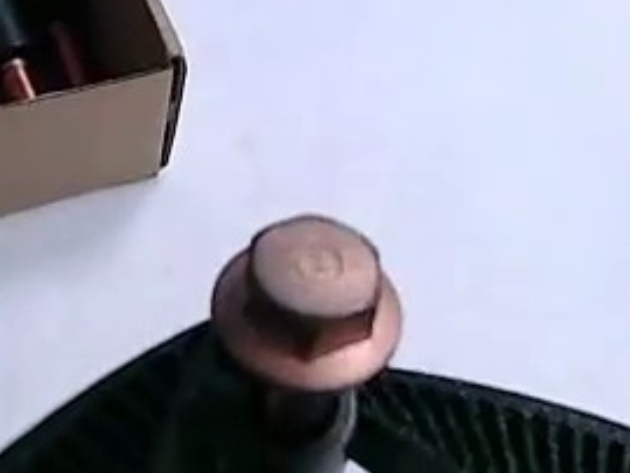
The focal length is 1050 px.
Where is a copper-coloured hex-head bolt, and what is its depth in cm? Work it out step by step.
Location: (307, 312)
Opposite edges: (249, 248), (375, 374)
Size in pixels = sqrt((375 - 249)**2 + (374 - 248)**2) = 178 px
Actual size ~ 1.8 cm
Distance = focal length * actual size / size in pixels = 1050 * 1.8 / 178 = 10.6 cm
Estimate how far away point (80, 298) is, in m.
0.288
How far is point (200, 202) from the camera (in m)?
0.314
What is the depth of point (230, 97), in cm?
33.9
